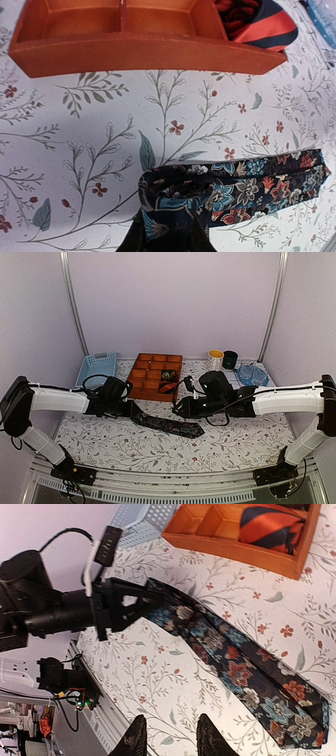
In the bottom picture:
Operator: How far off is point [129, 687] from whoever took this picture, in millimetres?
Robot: 355
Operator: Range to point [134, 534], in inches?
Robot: 16.5
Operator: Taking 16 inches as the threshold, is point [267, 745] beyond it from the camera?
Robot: No.
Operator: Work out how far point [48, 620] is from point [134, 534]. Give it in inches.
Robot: 12.9
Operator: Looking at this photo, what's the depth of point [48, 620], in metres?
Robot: 0.203
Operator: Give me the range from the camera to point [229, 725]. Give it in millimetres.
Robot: 211
